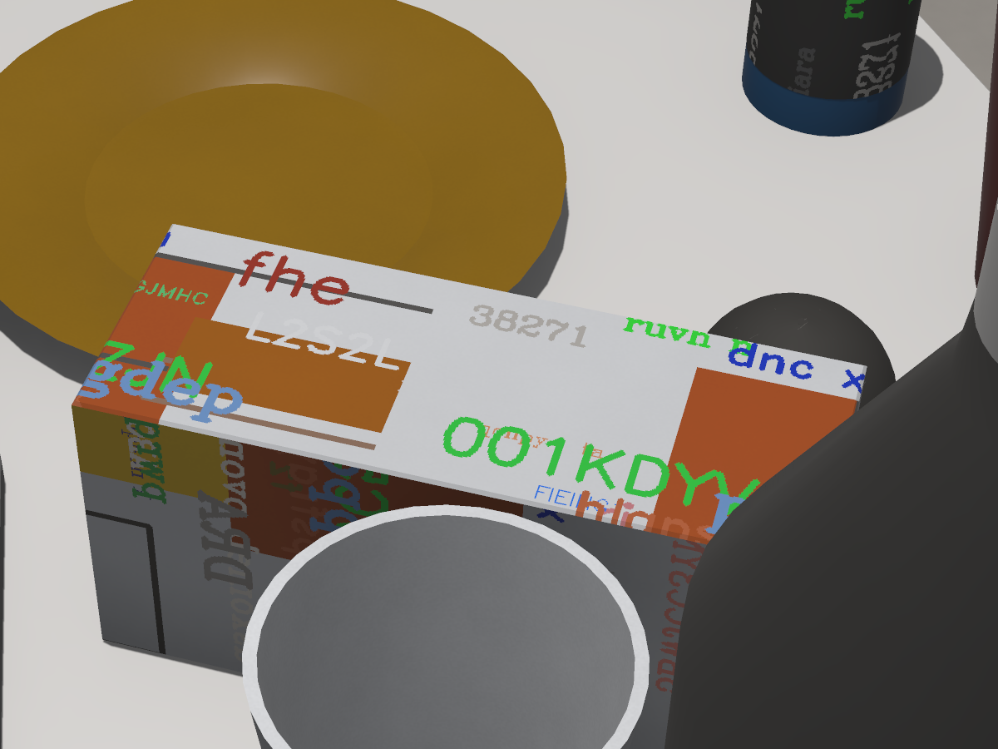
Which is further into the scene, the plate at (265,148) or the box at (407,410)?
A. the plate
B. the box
A
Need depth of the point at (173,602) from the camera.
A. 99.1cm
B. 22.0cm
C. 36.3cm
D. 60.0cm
D
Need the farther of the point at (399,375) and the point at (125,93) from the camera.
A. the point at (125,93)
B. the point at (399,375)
A
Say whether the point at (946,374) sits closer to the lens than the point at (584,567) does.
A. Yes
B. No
A
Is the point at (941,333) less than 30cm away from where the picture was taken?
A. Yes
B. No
B
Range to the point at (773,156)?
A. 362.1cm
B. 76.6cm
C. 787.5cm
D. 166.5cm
B
